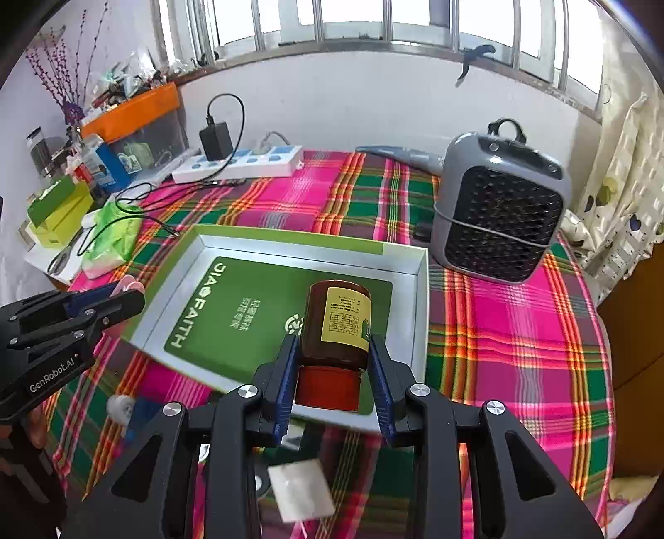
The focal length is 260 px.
Does the brown jar seen at [336, 328] sit beyond the 0.045 metres mark from the camera? Answer yes or no.
Yes.
Does the green box seen at [233, 241] sit beyond the 0.5 metres mark from the camera? Answer yes or no.
No.
Does pixel [401, 200] sit beyond the 0.17 metres mark from the camera? Answer yes or no.
Yes.
Does the plaid tabletop seen at [519, 332] sit beyond the 0.3 metres mark from the camera? Answer yes or no.
No.
Does pixel [470, 410] sit beyond the 0.04 metres mark from the camera? Answer yes or no.
Yes.
Does pixel [190, 178] sit beyond the 0.3 metres mark from the camera? Answer yes or no.
Yes.
